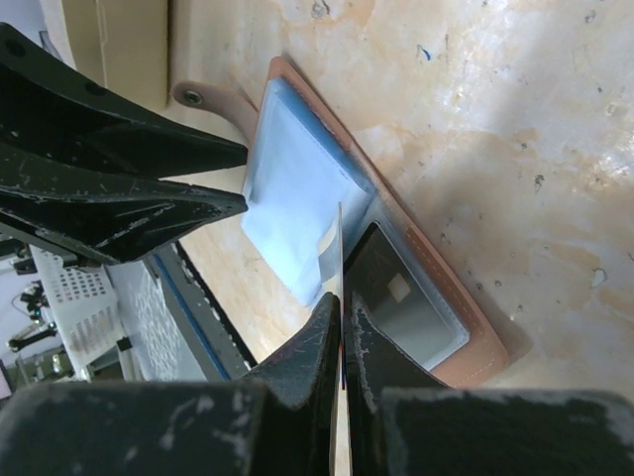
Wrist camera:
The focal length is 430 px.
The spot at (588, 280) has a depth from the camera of 109 millimetres.
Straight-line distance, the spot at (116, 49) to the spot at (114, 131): 87 millimetres.
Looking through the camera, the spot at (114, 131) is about 223 millimetres away.
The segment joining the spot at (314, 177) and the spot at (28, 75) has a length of 132 millimetres.
